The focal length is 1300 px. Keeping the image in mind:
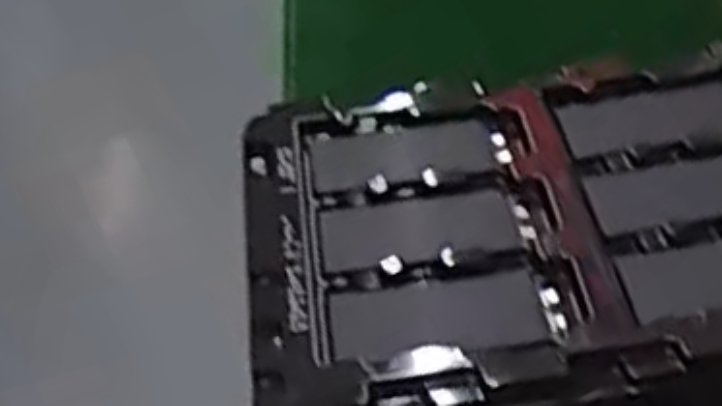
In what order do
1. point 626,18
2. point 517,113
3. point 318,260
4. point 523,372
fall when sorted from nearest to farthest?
point 523,372 < point 318,260 < point 517,113 < point 626,18

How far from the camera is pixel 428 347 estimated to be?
0.490 metres

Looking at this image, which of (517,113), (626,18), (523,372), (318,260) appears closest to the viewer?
(523,372)

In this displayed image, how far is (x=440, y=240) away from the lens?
55.2cm

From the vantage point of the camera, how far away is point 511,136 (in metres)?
0.610

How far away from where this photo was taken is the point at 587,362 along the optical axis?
0.481 meters

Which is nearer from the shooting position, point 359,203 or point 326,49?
point 359,203

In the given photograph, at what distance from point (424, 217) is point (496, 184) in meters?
0.039

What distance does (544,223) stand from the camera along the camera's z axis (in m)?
0.557

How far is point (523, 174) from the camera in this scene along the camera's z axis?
1.921 ft

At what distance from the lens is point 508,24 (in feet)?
3.566

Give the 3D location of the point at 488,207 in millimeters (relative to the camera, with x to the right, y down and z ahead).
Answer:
(56, 2, 568)

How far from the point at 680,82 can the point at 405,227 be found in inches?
6.60

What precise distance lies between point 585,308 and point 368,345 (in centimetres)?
8.6

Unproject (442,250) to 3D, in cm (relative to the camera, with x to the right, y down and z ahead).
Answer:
(3.4, 2.0, 54.7)

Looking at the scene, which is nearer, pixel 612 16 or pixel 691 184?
pixel 691 184

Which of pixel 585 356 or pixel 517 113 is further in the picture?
pixel 517 113

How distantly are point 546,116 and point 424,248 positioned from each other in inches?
4.42

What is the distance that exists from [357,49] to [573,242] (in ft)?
1.892

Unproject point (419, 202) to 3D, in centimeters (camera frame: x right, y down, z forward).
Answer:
(2.6, 0.0, 58.0)

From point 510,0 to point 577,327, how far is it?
1.978 ft

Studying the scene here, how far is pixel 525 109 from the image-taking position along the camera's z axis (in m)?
0.624

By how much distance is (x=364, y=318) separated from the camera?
1.714 ft
